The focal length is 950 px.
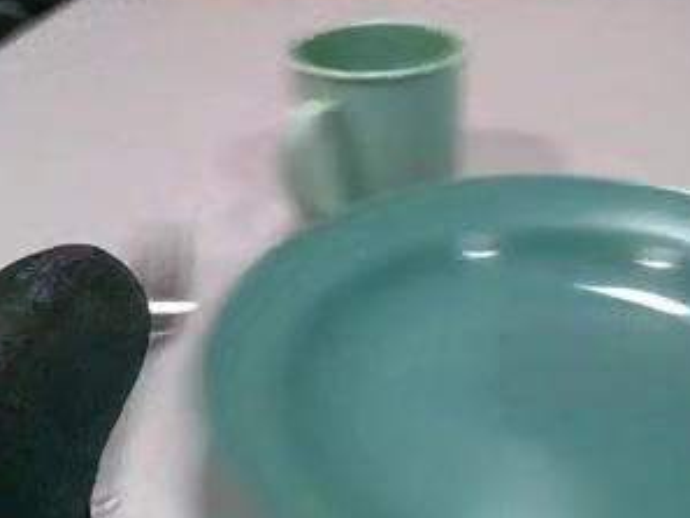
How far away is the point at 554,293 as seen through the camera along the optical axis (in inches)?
13.80

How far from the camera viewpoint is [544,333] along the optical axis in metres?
0.34

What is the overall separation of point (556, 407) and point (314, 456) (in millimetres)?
80

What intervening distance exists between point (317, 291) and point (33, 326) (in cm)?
26.2

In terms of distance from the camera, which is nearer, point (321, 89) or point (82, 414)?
point (82, 414)

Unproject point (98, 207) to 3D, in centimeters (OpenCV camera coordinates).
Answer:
(-12.3, -2.6, 47.9)

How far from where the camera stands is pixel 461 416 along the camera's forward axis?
305mm

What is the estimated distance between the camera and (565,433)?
0.969 feet

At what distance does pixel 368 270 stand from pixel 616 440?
110 mm

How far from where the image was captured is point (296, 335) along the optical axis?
1.066 feet

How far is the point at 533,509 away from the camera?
270mm

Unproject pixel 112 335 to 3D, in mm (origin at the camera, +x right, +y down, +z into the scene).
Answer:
(-22, 7, 91)

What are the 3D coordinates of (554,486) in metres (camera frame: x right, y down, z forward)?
(0.061, 0.066, 0.277)

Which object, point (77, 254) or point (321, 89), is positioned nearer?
point (77, 254)

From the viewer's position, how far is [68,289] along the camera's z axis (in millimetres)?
87

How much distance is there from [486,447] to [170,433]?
0.10 m

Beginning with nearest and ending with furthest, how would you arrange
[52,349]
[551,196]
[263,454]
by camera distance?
[52,349] → [263,454] → [551,196]

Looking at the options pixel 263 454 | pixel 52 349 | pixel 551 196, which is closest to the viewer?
pixel 52 349

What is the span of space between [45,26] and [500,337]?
578 millimetres

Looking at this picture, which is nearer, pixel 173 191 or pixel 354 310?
pixel 354 310

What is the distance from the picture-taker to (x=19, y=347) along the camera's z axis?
76 millimetres

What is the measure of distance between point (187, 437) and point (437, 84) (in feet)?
0.58

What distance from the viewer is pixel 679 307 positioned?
335 millimetres
